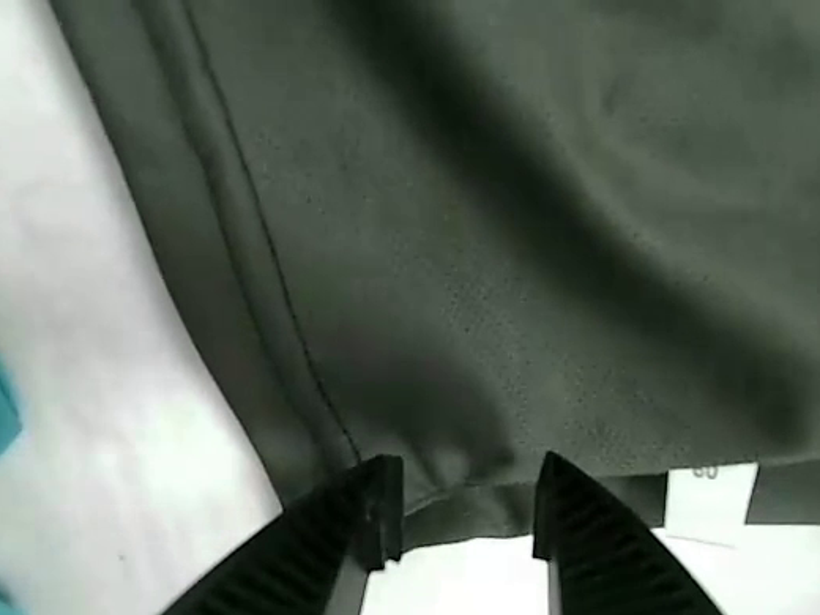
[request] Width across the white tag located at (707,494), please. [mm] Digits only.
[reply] 19
